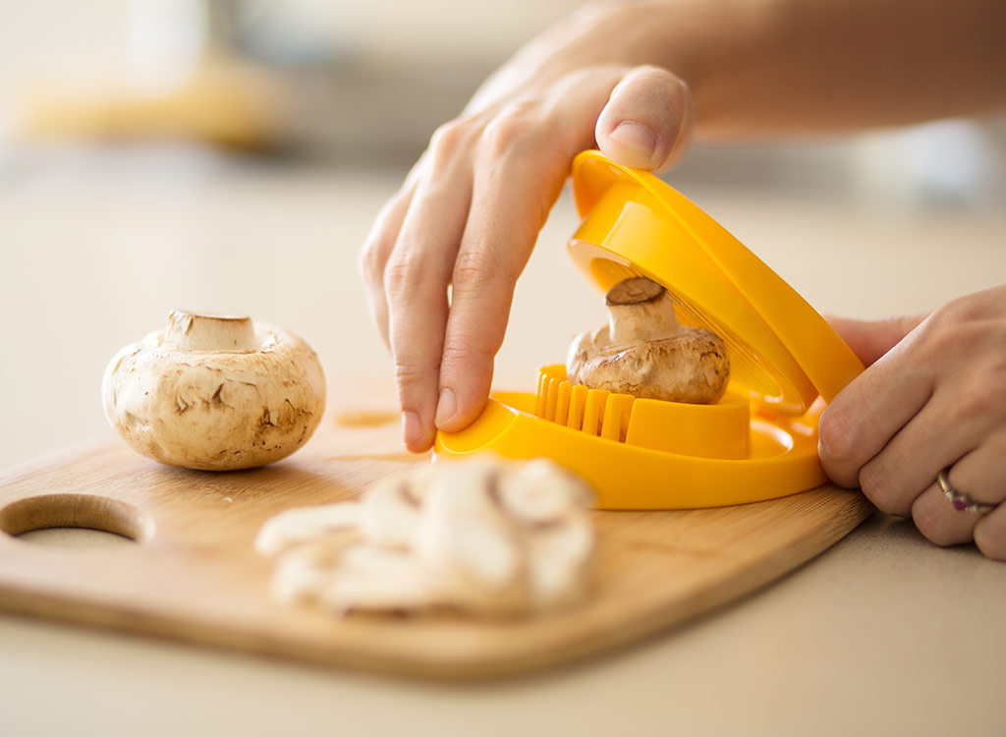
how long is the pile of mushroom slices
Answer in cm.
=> Probably 7.6 cm.
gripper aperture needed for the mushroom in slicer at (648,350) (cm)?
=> Approximately 4.5 cm.
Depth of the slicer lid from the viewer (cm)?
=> Around 43.1 cm.
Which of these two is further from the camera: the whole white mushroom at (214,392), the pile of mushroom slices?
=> Probably the whole white mushroom.
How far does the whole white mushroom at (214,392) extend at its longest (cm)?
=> Probably 6.3 cm.
